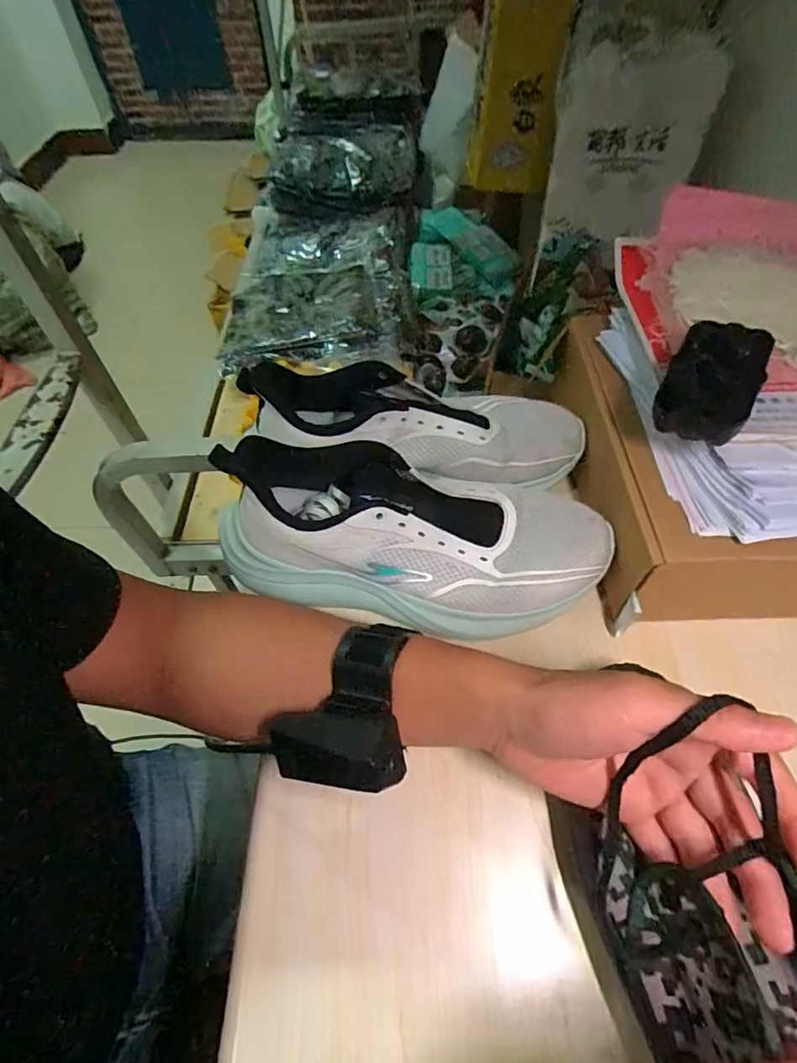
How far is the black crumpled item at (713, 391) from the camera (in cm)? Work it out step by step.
Edge pixels: (737, 323), (687, 440)
Physical size across the line of sight: about 8.3 cm
Apparent size = sqrt((737 - 687)^2 + (440 - 323)^2) = 127 px
Focal length: about 510 px
Depth = focal length * physical size / apparent size = 510 * 8.3 / 127 = 33.3 cm
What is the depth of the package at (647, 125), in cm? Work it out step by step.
Edge pixels: (655, 17), (599, 242)
Physical size across the line of sight: about 35.1 cm
Apparent size = sqrt((655 - 599)^2 + (242 - 17)^2) = 232 px
Depth = focal length * physical size / apparent size = 510 * 35.1 / 232 = 77.2 cm
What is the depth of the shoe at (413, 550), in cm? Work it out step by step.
Edge pixels: (210, 461), (614, 555)
Physical size across the line of sight: about 28.9 cm
Apparent size = sqrt((614 - 210)^2 + (555 - 461)^2) = 415 px
Depth = focal length * physical size / apparent size = 510 * 28.9 / 415 = 35.5 cm
